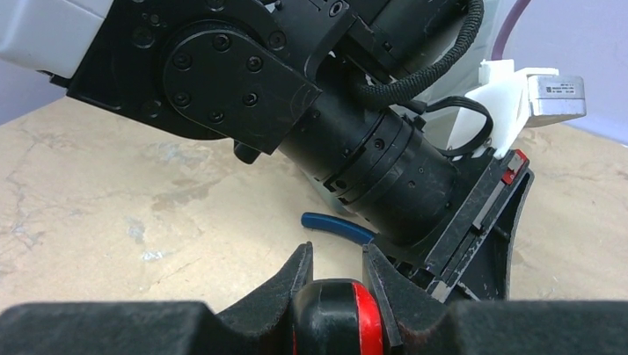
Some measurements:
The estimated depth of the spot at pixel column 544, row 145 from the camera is 47.0 centimeters.
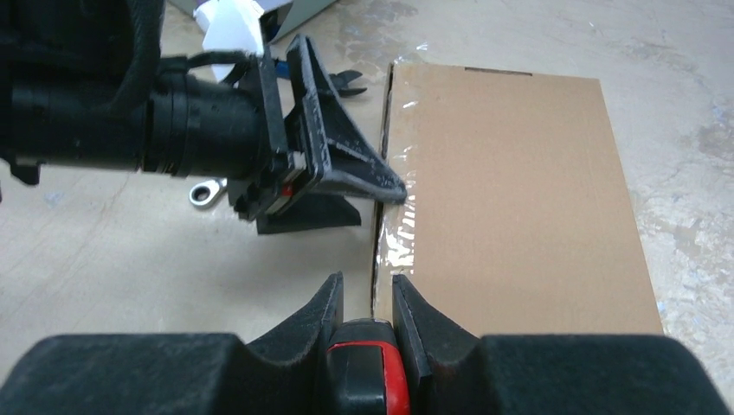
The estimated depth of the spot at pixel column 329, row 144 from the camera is 21.5 centimeters.
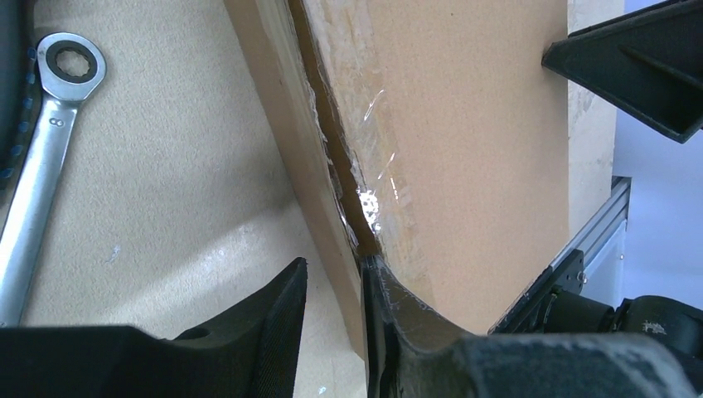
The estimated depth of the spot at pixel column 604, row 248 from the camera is 54.4 centimeters.
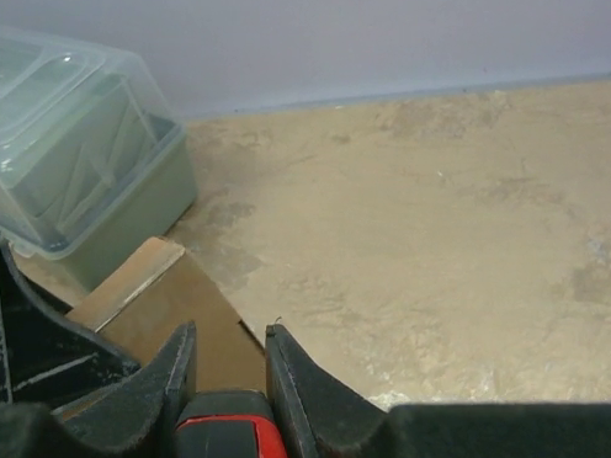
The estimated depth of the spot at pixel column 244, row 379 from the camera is 37.8 centimeters.
